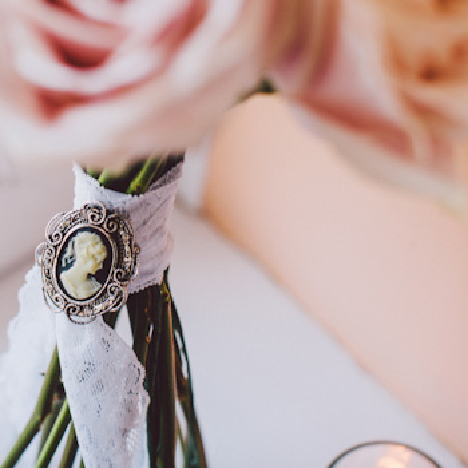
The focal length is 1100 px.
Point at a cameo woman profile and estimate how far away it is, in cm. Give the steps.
Pixel: (87, 262)
Opposite edges: (75, 321), (99, 203)
Size in pixels = sqrt((99 - 75)^2 + (321 - 203)^2) = 120 px
True size: about 3.9 cm
Distance from the camera = focal length * true size / size in pixels = 1100 * 3.9 / 120 = 35.8 cm
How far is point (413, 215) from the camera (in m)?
0.449
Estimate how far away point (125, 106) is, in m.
0.252
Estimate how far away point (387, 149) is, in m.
0.262
